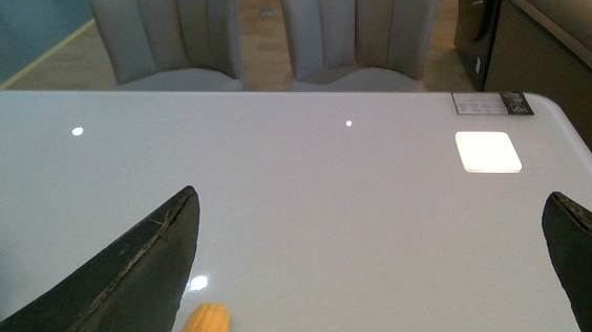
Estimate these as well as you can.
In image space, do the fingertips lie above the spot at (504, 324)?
Yes.
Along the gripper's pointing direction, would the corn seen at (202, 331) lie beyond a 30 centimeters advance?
No
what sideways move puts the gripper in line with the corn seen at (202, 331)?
From here, 13.1 centimeters to the left.
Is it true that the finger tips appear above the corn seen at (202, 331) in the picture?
Yes.
